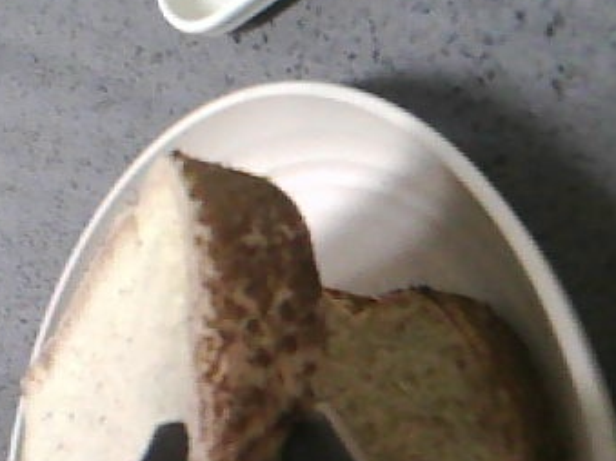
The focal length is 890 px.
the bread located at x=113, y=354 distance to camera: 14.5 centimeters.
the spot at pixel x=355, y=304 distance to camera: 17.0 centimeters.
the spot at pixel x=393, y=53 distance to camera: 20.4 centimeters.
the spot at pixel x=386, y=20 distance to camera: 20.8 centimeters.
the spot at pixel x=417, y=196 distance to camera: 17.6 centimeters.
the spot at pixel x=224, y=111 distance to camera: 22.1 centimeters.
